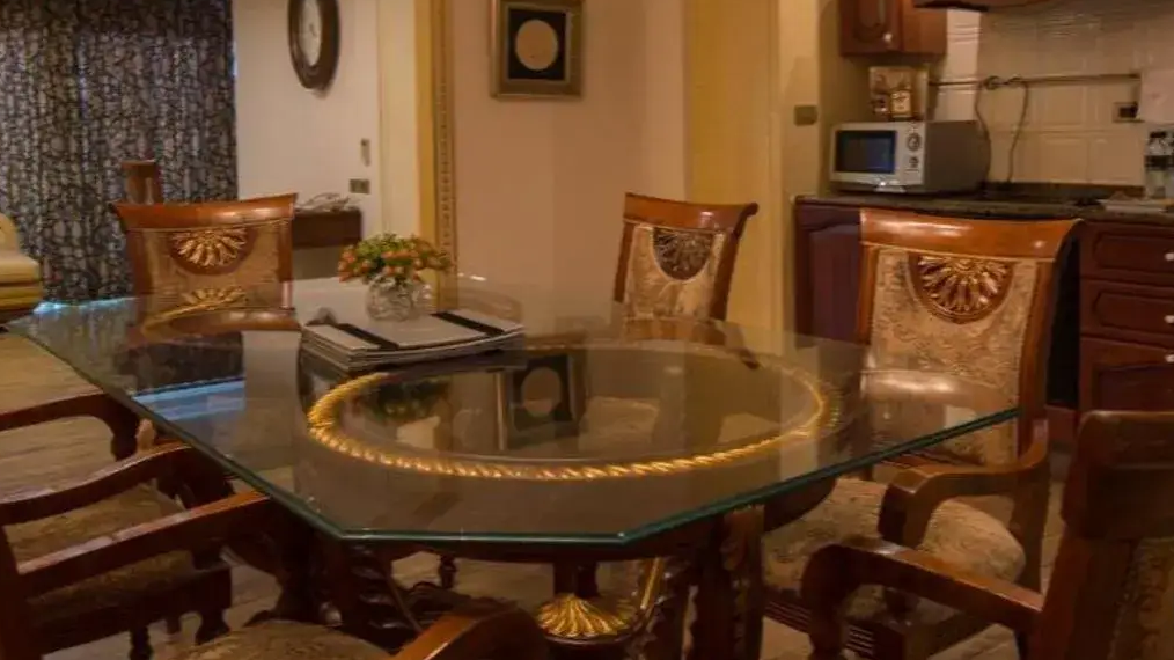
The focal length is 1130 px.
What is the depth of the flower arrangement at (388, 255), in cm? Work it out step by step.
Edge pixels: (341, 259), (451, 265)
Real size ≈ 21.7 cm
Size in the image = sqrt((451 - 341)^2 + (265 - 259)^2) = 110 px
Depth = focal length * real size / size in the image = 1130 * 21.7 / 110 = 222.9 cm
